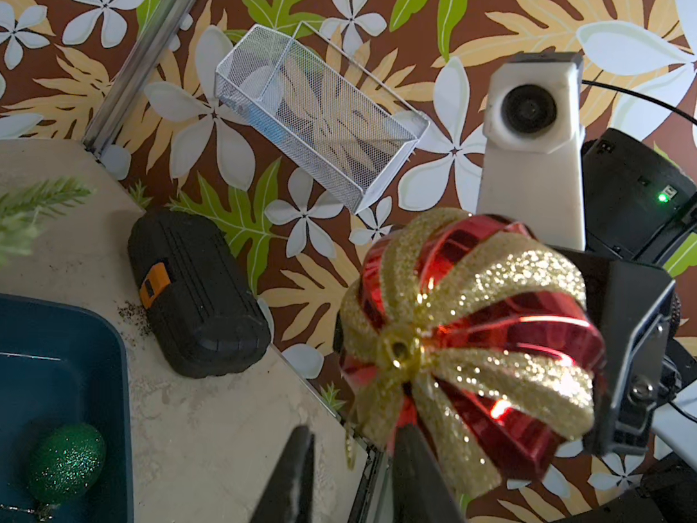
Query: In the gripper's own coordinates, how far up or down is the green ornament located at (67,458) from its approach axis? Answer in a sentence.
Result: Move the gripper 249 mm down.
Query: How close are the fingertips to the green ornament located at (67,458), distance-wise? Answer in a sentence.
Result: Distance is 383 mm.
